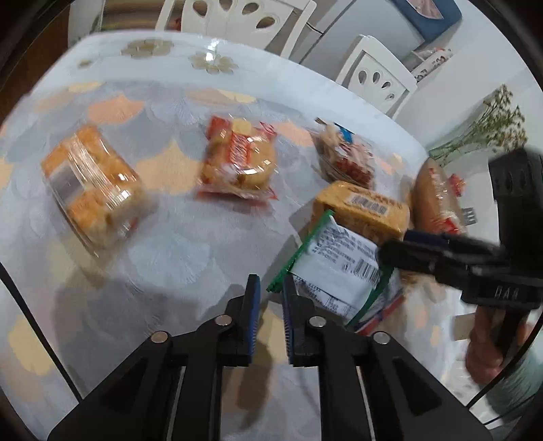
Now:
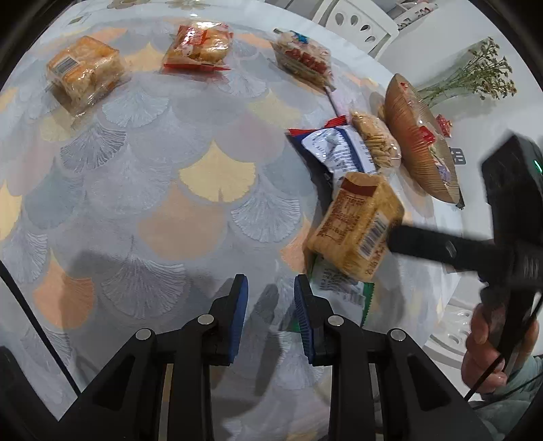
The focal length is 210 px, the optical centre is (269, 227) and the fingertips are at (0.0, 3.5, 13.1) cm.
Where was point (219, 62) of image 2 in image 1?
[265, 187]
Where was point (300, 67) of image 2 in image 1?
[345, 179]
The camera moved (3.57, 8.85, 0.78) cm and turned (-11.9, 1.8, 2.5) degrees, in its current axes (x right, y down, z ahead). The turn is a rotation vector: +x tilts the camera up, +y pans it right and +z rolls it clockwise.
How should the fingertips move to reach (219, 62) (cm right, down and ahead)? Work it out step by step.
In image 1: (265, 187)
Lens distortion: too large to triangulate
Estimated depth ≈ 14.3 cm
Right of the camera ≈ -4.6 cm
Down from the camera ≈ -15.1 cm
Offset = (right, down, depth) − fingertips = (-4.6, -15.1, 14.3) − (0.0, 3.5, 13.1) = (-4.6, -18.6, 1.2) cm
Between the fingers? no
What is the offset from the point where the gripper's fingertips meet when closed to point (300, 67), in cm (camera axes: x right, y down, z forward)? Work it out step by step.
In image 1: (345, 179)
Lens distortion: too large to triangulate
Estimated depth ≈ 19.0 cm
Right of the camera ≈ 3.7 cm
Down from the camera ≈ -18.7 cm
Offset = (right, down, depth) − fingertips = (3.7, -18.7, 19.0) − (0.0, 3.5, 13.1) = (3.7, -22.2, 5.9) cm
Between the fingers? no
